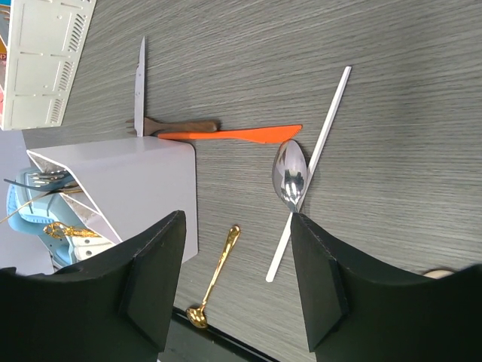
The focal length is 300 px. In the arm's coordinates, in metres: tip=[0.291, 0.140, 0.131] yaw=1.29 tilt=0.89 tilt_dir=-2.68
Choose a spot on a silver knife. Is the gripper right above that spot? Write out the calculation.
Silver knife: at (141, 67)
Spot straight below the gripper: (331, 174)
Offset right in the image: about -0.239 m
Offset up in the image: about 0.093 m
Image right, in the arm's axes = (cos(yaw), sin(yaw)) = (cos(1.29), sin(1.29)) = (0.277, 0.961)
Image up, in the arm's axes = (-sin(yaw), cos(yaw)) = (-0.961, 0.277)
Move = offset right * image right + offset up * image up = -0.239 * (0.277, 0.961) + 0.093 * (-0.961, 0.277) = (-0.156, -0.204) m
New position = tip + move = (0.291, 0.140) + (-0.156, -0.204) = (0.135, -0.064) m
Length of the move = sqrt((-0.156)^2 + (-0.204)^2) = 0.257 m
Lined up (within 0.02 m)? 0.257 >= 0.02, so no
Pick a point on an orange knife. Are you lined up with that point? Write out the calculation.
Orange knife: at (280, 133)
Spot straight below the gripper: (331, 174)
Offset right in the image: about -0.048 m
Offset up in the image: about 0.029 m
Image right, in the arm's axes = (cos(yaw), sin(yaw)) = (cos(1.29), sin(1.29)) = (0.277, 0.961)
Image up, in the arm's axes = (-sin(yaw), cos(yaw)) = (-0.961, 0.277)
Move = offset right * image right + offset up * image up = -0.048 * (0.277, 0.961) + 0.029 * (-0.961, 0.277) = (-0.041, -0.038) m
New position = tip + move = (0.291, 0.140) + (-0.041, -0.038) = (0.250, 0.102) m
Length of the move = sqrt((-0.041)^2 + (-0.038)^2) = 0.056 m
Lined up (within 0.02 m)? 0.056 >= 0.02, so no
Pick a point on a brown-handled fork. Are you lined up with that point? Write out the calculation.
Brown-handled fork: at (153, 126)
Spot straight below the gripper: (331, 174)
Offset right in the image: about -0.224 m
Offset up in the image: about 0.026 m
Image right, in the arm's axes = (cos(yaw), sin(yaw)) = (cos(1.29), sin(1.29)) = (0.277, 0.961)
Image up, in the arm's axes = (-sin(yaw), cos(yaw)) = (-0.961, 0.277)
Move = offset right * image right + offset up * image up = -0.224 * (0.277, 0.961) + 0.026 * (-0.961, 0.277) = (-0.087, -0.208) m
New position = tip + move = (0.291, 0.140) + (-0.087, -0.208) = (0.204, -0.068) m
Length of the move = sqrt((-0.087)^2 + (-0.208)^2) = 0.225 m
Lined up (within 0.02 m)? 0.225 >= 0.02, so no
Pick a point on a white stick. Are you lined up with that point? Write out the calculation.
White stick: at (332, 112)
Spot straight below the gripper: (331, 174)
Offset right in the image: about -0.001 m
Offset up in the image: about 0.048 m
Image right, in the arm's axes = (cos(yaw), sin(yaw)) = (cos(1.29), sin(1.29)) = (0.277, 0.961)
Image up, in the arm's axes = (-sin(yaw), cos(yaw)) = (-0.961, 0.277)
Move = offset right * image right + offset up * image up = -0.001 * (0.277, 0.961) + 0.048 * (-0.961, 0.277) = (-0.046, 0.012) m
New position = tip + move = (0.291, 0.140) + (-0.046, 0.012) = (0.245, 0.152) m
Length of the move = sqrt((-0.046)^2 + 0.012^2) = 0.048 m
Lined up (within 0.02 m)? 0.048 >= 0.02, so no
